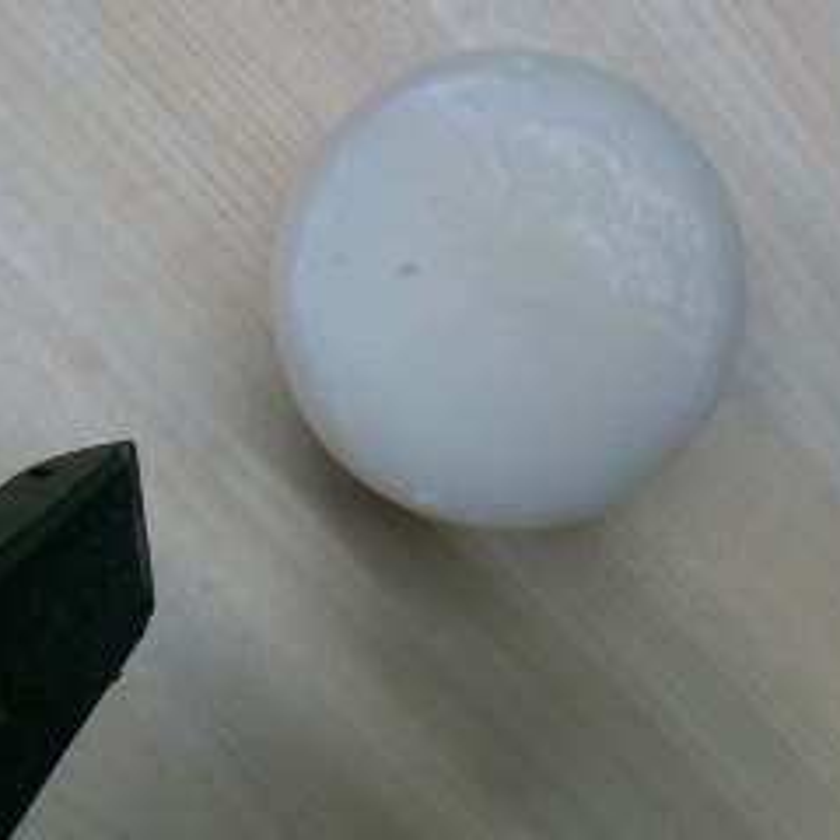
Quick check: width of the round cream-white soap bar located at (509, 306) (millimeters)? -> 61 mm.
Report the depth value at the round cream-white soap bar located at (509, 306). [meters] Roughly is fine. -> 0.10 m.
